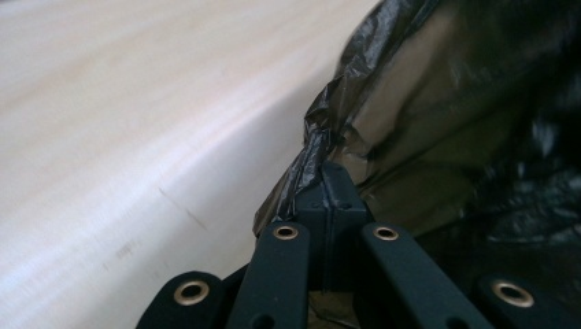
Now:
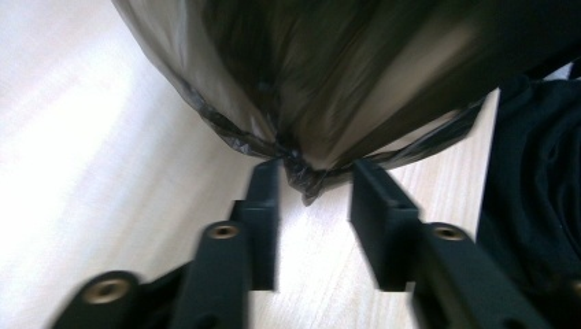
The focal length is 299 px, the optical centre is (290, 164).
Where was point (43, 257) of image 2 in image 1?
out of view
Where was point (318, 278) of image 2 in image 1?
out of view
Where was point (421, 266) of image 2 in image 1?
on the gripper
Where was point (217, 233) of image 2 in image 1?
on the gripper
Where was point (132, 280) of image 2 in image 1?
on the gripper
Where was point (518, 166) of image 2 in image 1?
out of view
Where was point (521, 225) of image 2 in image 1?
out of view
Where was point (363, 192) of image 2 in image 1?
on the gripper
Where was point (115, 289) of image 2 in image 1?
on the gripper
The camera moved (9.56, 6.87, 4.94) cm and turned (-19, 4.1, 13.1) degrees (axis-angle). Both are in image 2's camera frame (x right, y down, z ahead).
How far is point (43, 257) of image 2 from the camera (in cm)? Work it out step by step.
In image 1: out of view, so can't triangulate
Depth by eye ≈ 13.7 cm
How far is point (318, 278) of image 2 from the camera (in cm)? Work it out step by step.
In image 1: out of view, so can't triangulate
Depth by eye ≈ 16.5 cm
